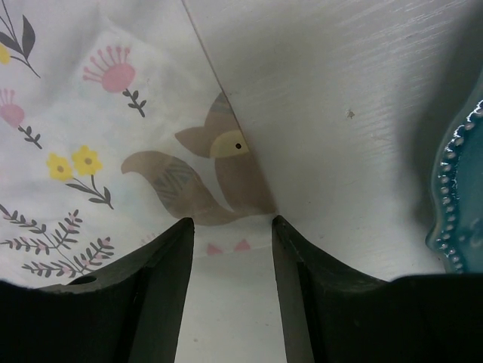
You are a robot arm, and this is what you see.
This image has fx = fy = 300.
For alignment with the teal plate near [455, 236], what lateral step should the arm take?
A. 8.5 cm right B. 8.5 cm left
A
